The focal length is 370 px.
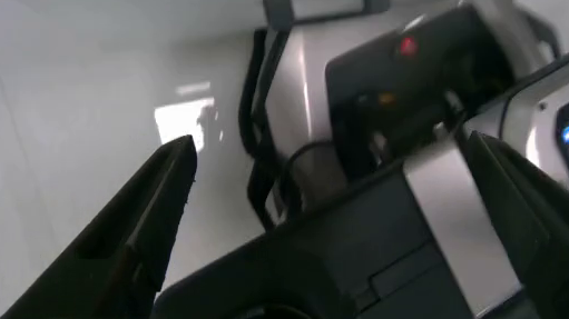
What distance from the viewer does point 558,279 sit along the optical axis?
0.255 feet

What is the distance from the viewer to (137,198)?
0.097m

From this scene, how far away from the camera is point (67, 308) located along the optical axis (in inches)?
2.66

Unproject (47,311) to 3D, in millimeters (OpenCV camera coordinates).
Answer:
(-43, 28, 68)

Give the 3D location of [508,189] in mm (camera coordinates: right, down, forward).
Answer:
(62, 8, 97)

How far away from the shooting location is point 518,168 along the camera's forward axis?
0.329ft

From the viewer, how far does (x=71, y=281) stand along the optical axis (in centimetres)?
7.3

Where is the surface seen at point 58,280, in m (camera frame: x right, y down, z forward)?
(-0.045, 0.024, 0.074)

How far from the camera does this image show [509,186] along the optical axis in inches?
3.80

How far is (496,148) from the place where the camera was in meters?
0.110

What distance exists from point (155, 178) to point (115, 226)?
0.76 inches

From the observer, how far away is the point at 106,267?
0.076 m

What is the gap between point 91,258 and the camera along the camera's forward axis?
79 mm
